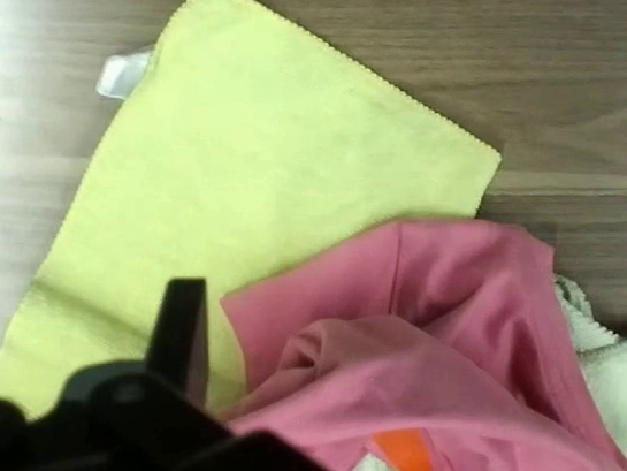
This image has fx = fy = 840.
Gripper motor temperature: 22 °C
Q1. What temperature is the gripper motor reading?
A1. The gripper motor temperature reads 22 °C.

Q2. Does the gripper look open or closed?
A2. Hard to tell from this view

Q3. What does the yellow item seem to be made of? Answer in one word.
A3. Fabric

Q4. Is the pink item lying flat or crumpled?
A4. The pink item is crumpled.

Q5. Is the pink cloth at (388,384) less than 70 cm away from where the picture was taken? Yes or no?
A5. yes

